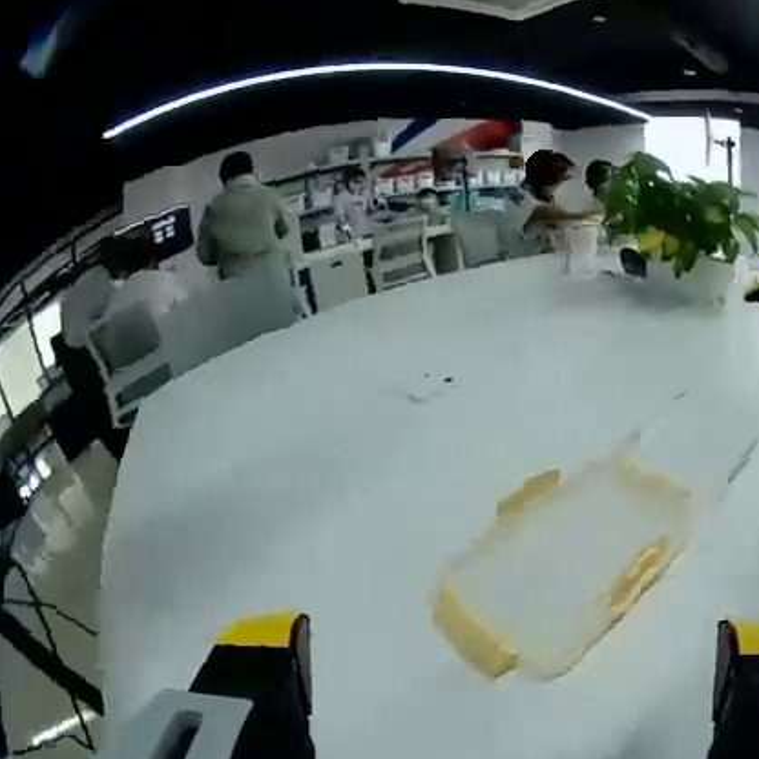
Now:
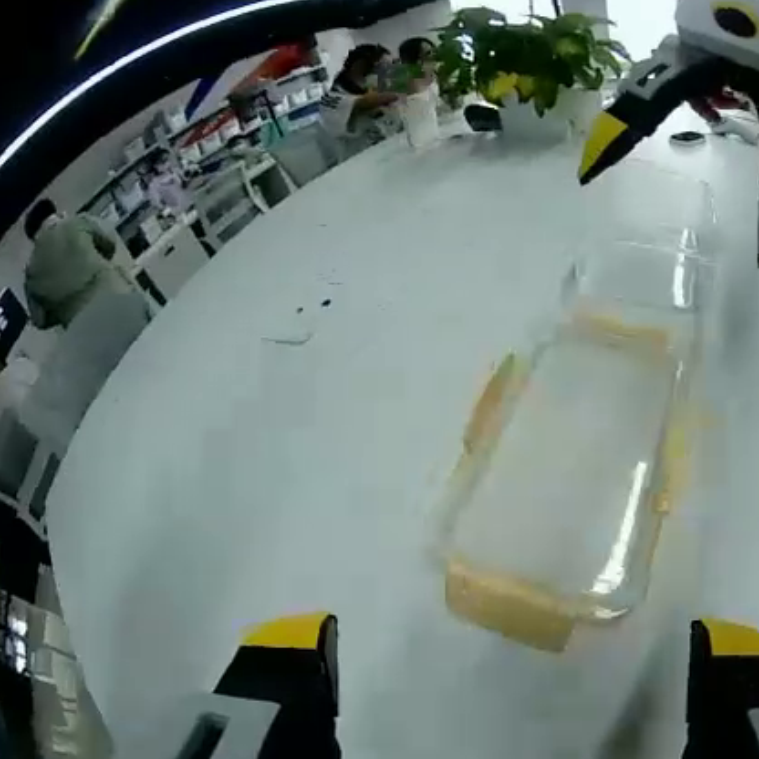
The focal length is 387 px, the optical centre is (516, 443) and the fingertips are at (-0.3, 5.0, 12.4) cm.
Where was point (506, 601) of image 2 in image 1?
[472, 628]
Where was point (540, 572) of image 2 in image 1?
[507, 620]
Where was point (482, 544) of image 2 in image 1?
[475, 586]
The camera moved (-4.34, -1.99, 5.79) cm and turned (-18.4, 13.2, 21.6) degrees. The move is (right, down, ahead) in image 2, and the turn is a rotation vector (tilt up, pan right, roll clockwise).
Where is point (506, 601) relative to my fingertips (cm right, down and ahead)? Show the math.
In image 1: (472, 628)
Lens distortion: too large to triangulate
Depth by eye ≈ 17.1 cm
Right of the camera ≈ -0.5 cm
Down from the camera ≈ 7.4 cm
Offset = (right, down, depth) - fingertips = (-0.5, 7.4, 17.1) - (-0.3, 5.0, 12.4) = (-0.2, 2.4, 4.7) cm
Between the fingers? no
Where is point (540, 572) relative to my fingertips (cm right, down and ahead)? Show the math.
In image 1: (507, 620)
Lens distortion: small
With the camera's turn undone = (507, 620) rotated by (18.4, -13.2, -21.6) degrees = (462, 496)
Disparity in x = 462 - 540 = -78 px
Pixels from centre = 462 - 516 = -54 px
Depth = (focal length * move right - pixels from centre * move ahead) / disparity = (387 * (-4.34) - (-54) * 5.79) / (-78) = (-1679.58 - (-312.66)) / (-78) = -1366.92 / (-78) = 17.5 cm
Right of the camera ≈ 1.2 cm
Down from the camera ≈ 6.1 cm
Offset = (right, down, depth) - fingertips = (1.2, 6.1, 17.5) - (-0.3, 5.0, 12.4) = (1.5, 1.1, 5.1) cm
Between the fingers? no
